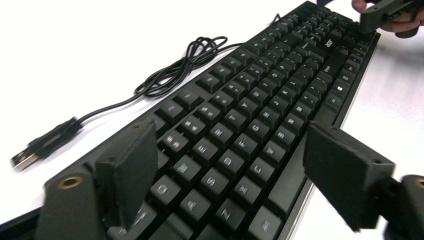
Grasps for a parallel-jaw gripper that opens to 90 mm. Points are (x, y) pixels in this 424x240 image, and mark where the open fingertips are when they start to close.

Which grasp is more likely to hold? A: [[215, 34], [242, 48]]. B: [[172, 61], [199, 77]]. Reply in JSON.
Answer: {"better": "B", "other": "slips"}

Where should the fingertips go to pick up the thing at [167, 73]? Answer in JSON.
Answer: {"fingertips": [[143, 71], [180, 98]]}

